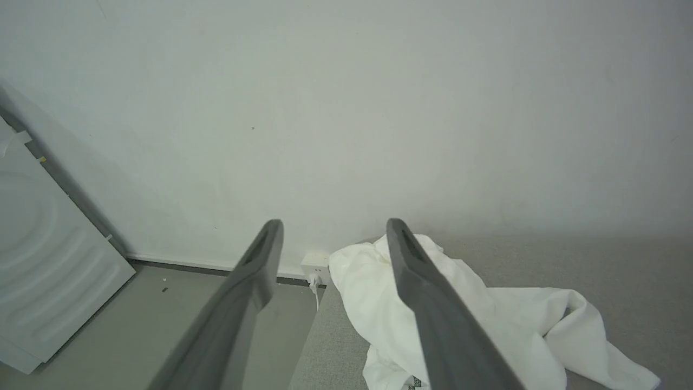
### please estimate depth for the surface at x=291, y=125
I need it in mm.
559 millimeters

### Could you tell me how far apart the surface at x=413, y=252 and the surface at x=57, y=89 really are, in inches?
41.2 inches

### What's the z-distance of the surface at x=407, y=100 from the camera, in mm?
463 millimeters

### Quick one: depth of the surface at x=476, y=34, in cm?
37.9 centimeters

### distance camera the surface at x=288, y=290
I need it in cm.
93.4 centimeters

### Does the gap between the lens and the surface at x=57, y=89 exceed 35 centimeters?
yes

